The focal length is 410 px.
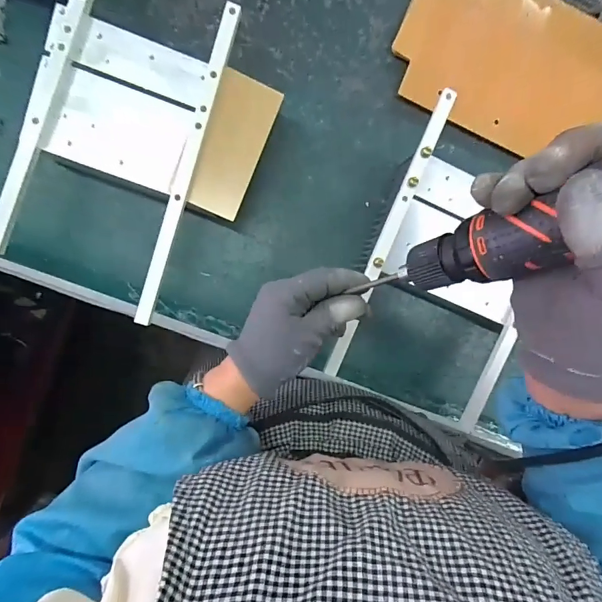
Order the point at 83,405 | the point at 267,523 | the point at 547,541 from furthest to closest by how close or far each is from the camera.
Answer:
1. the point at 83,405
2. the point at 547,541
3. the point at 267,523

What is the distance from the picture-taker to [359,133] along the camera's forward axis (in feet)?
1.467

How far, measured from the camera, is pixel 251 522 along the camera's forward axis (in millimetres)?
192

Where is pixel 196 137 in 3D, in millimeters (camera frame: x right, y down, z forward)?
(-93, -144, 375)

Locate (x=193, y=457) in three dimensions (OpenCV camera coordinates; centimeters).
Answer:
(-7.4, 10.8, 27.3)

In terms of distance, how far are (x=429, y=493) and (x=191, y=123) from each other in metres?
0.352

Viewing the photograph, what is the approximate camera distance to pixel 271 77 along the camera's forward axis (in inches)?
17.30

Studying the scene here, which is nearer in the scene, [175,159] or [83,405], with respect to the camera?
[175,159]

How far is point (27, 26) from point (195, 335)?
1.127 ft

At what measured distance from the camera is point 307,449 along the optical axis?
34.4 cm

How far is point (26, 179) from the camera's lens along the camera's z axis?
1.226 ft

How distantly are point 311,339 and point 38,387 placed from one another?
0.882 m

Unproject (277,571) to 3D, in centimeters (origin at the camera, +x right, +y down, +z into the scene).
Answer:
(-1.1, 12.0, 17.3)

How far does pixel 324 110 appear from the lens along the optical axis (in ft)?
1.458

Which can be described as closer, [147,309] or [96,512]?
[96,512]

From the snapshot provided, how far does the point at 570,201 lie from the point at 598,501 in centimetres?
19.4

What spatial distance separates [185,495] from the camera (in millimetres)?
207

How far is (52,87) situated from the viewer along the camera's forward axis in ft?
1.227

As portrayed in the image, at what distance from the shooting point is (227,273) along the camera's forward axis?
447 millimetres

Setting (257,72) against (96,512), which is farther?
(257,72)

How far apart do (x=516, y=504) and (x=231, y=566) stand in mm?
181

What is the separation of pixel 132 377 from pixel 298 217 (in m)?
0.931

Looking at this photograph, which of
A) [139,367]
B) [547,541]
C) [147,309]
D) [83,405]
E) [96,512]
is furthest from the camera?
[139,367]
